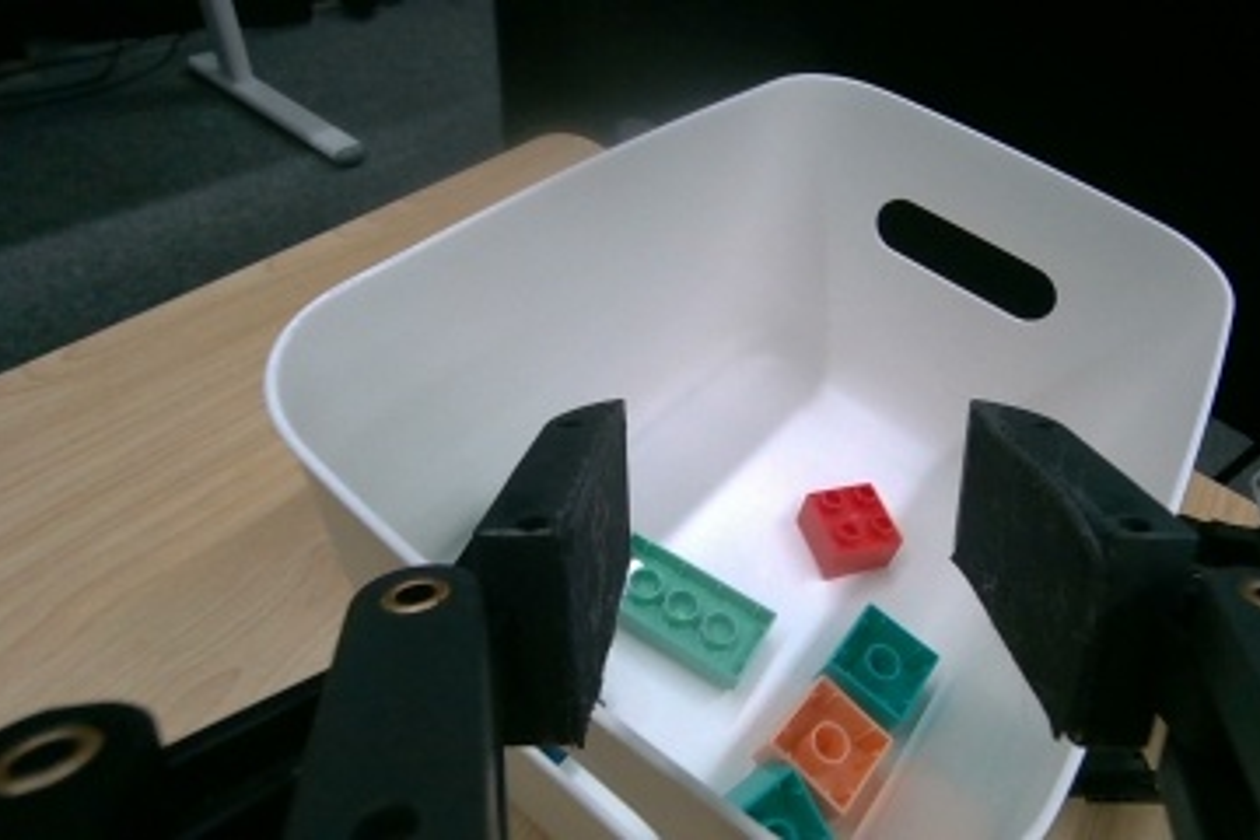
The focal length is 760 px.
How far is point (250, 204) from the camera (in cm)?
138.3
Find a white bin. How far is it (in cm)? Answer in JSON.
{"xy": [687, 285], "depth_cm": 31.2}
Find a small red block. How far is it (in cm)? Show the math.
Pixel: (848, 526)
Opposite edges: (832, 492), (867, 568)
Size in the image = √((867 − 832)² + (568 − 492)²) = 84 px
True size ≈ 3.4 cm
Distance from the camera = focal length × true size / size in the image = 760 × 3.4 / 84 = 30.8 cm
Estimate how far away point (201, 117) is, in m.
1.533
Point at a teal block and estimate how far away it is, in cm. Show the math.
Pixel: (680, 610)
Opposite edges: (663, 649), (706, 573)
Size in the image = √((706 − 663)² + (649 − 573)²) = 87 px
True size ≈ 3.2 cm
Distance from the camera = focal length × true size / size in the image = 760 × 3.2 / 87 = 28.0 cm
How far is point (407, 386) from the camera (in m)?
0.202
